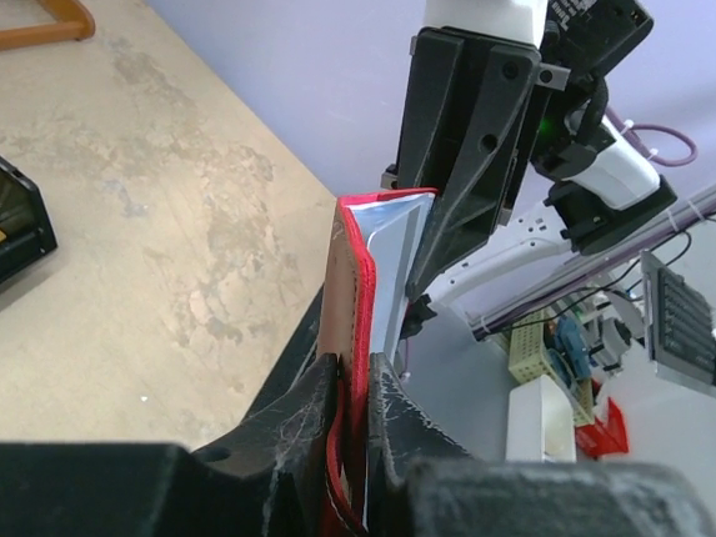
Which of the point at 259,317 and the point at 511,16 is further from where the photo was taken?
the point at 259,317

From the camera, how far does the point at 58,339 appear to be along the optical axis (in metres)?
0.454

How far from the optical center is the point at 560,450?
2.873 ft

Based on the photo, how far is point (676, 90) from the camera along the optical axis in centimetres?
69.6

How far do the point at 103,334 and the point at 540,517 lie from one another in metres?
0.526

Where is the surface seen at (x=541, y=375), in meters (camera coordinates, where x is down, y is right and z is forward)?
(0.211, 0.364, 0.938)

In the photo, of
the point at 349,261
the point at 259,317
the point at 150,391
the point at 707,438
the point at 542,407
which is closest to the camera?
the point at 349,261

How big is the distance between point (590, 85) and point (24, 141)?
1.816 ft

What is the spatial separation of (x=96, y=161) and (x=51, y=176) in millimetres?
61

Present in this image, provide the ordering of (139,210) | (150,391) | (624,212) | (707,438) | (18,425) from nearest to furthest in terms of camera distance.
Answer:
(18,425) < (150,391) < (624,212) < (139,210) < (707,438)

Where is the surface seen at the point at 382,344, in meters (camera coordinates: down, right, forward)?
(0.033, 0.011, 0.212)

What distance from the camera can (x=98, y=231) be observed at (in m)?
0.539

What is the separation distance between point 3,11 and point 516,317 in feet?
3.006

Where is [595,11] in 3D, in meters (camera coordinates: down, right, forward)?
(-0.142, 0.131, 0.264)

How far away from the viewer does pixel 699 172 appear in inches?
29.41

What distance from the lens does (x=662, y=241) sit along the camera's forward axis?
0.781 m

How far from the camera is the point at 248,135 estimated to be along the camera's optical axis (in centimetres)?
81.6

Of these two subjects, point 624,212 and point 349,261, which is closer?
point 349,261

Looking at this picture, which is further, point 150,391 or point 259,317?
point 259,317

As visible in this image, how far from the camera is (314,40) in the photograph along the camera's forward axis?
2.643 feet

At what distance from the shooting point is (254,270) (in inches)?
26.40

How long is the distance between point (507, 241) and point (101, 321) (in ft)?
1.527

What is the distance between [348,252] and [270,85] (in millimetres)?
808
